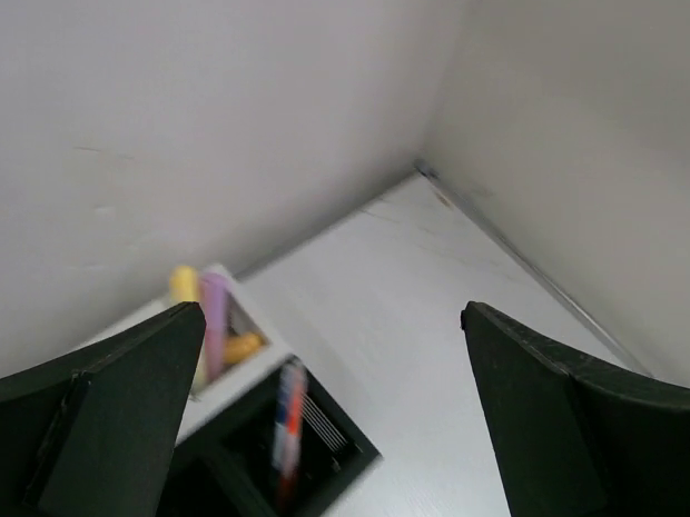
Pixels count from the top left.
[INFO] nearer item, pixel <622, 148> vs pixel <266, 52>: Pixel <266, 52>.
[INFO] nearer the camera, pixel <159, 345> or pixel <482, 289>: Pixel <159, 345>.
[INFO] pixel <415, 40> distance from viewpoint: 48 cm.
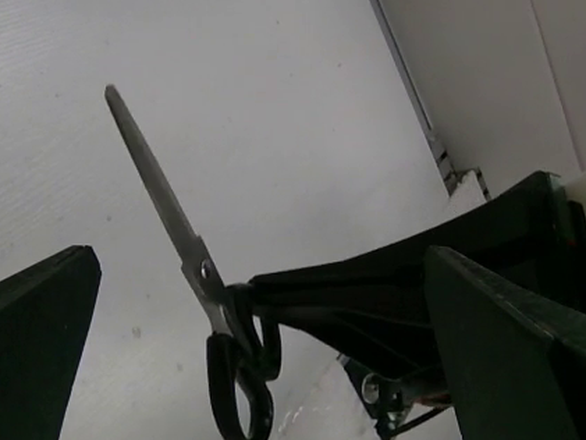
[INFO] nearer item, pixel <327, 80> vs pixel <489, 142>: Pixel <327, 80>.
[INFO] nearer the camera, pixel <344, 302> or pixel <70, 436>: Pixel <344, 302>.
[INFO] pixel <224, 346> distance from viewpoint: 19 cm.
